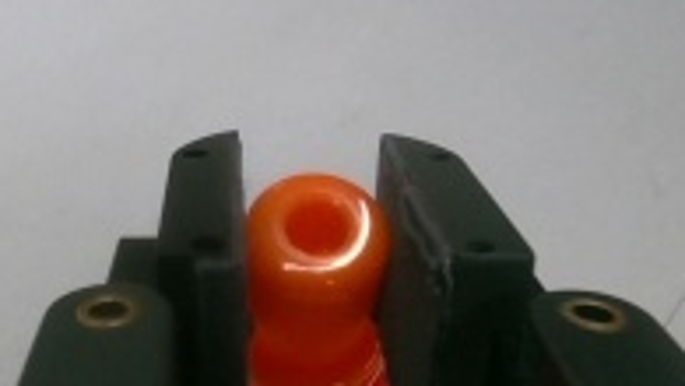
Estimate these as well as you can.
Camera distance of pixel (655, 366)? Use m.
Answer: 0.069 m, roughly.
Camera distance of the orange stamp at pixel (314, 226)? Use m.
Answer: 0.101 m, roughly.
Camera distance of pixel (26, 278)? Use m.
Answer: 0.152 m, roughly.
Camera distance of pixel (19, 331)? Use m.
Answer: 0.144 m, roughly.
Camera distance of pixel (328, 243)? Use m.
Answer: 0.102 m, roughly.
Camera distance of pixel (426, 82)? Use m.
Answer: 0.210 m, roughly.
